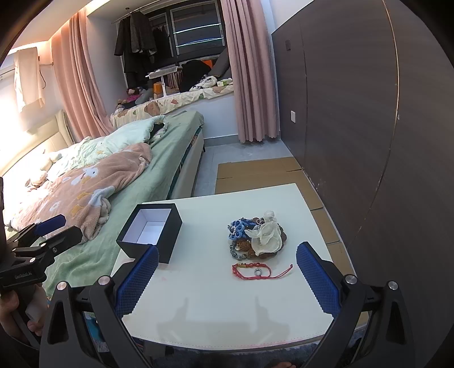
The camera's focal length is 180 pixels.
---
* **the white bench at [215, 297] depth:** 24.7 centimeters.
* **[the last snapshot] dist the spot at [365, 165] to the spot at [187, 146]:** 100.8 centimeters.
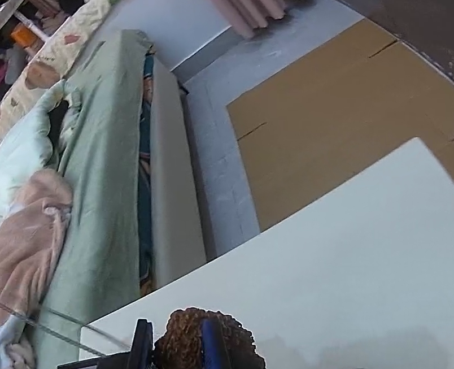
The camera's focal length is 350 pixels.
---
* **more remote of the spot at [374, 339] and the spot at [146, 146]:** The spot at [146, 146].
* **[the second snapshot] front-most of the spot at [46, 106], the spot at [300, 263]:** The spot at [300, 263].
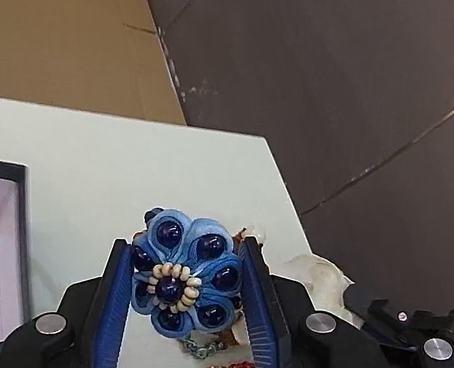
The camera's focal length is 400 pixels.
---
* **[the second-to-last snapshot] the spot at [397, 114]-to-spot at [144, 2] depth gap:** 58.9 centimeters.
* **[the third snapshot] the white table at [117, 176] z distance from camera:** 28.7 centimeters.
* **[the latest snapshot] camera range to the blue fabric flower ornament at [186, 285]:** 11.1 centimeters.
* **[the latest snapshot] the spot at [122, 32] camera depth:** 111.7 centimeters.
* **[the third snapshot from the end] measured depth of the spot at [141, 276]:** 7.9 centimeters.
